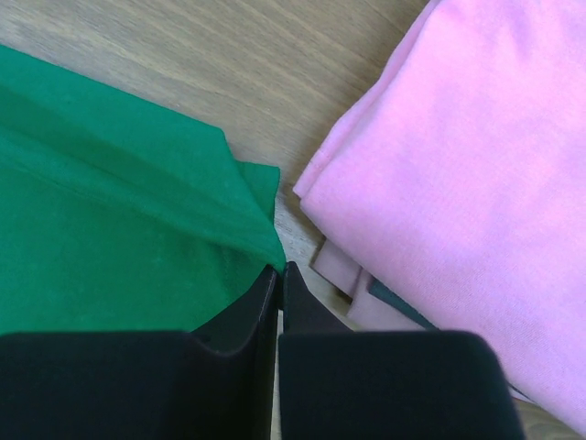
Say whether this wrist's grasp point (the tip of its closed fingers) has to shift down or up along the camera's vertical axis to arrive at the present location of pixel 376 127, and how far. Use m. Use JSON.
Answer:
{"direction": "up", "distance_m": 0.058}

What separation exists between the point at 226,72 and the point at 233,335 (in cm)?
14.6

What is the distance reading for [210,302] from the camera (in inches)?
7.52

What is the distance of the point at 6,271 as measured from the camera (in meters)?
0.168

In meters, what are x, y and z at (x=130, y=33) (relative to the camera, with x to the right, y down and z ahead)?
(-0.079, -0.090, 0.171)

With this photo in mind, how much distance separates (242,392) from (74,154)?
0.163 metres

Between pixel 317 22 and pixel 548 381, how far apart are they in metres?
0.195

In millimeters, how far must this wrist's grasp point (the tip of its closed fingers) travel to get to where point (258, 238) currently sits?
32

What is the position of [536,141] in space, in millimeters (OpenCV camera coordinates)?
(95, -32, 141)

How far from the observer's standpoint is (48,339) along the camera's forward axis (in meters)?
0.034

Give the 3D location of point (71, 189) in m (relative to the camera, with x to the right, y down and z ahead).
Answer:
(-0.109, -0.016, 0.173)

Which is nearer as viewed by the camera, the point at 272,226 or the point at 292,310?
the point at 292,310

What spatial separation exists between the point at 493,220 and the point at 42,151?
20.2 cm

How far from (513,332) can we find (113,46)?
0.214m

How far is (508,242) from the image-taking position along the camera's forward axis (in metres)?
0.138

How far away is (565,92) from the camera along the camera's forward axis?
0.142 meters

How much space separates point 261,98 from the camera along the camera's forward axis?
18.6cm

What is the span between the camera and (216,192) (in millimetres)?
177

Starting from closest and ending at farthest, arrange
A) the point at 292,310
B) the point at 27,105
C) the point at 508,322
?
the point at 292,310, the point at 508,322, the point at 27,105

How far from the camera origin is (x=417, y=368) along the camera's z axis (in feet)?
0.104

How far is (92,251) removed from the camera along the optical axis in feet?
0.580

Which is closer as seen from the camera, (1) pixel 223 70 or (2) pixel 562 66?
(2) pixel 562 66

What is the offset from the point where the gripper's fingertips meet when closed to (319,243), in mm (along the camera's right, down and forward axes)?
(19, -8, 47)

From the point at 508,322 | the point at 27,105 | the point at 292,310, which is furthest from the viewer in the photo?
the point at 27,105

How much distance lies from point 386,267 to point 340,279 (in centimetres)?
4.1

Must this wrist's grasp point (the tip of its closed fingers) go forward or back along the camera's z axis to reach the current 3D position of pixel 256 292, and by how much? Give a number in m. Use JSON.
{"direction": "back", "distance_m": 0.041}
